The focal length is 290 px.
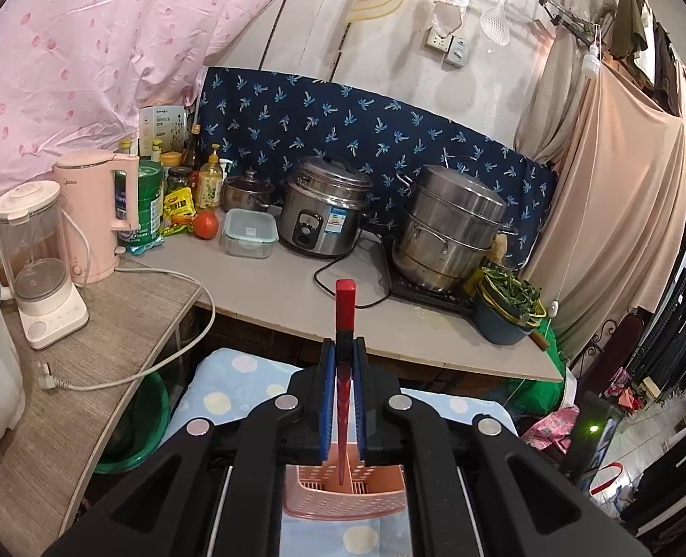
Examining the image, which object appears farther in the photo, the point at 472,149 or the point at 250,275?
the point at 472,149

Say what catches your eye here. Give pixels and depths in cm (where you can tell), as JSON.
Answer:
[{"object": "pink basket", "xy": [343, 494], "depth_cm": 22.9}, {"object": "counter", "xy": [267, 290], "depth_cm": 66.2}, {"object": "red chopstick", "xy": [343, 323]}]

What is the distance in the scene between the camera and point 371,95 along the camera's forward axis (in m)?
0.85

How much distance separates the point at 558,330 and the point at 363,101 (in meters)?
1.39

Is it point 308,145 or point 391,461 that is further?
point 308,145

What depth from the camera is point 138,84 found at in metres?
0.53

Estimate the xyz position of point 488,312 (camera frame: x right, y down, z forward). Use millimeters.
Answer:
(416, 100, 751)

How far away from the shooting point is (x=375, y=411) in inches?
3.16

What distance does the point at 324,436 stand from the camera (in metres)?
0.07

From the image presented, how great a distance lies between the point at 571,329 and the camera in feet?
3.62

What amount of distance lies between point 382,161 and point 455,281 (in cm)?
50.2

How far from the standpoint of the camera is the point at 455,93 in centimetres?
91.9

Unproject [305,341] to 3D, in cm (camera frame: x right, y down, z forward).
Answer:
(-9.7, 16.4, 74.3)

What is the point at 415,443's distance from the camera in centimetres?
6.2

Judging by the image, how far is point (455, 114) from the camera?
96.5cm

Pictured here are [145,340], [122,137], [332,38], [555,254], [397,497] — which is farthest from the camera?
[555,254]

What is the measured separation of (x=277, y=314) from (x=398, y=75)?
97.1cm

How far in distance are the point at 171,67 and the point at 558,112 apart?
4.668 feet
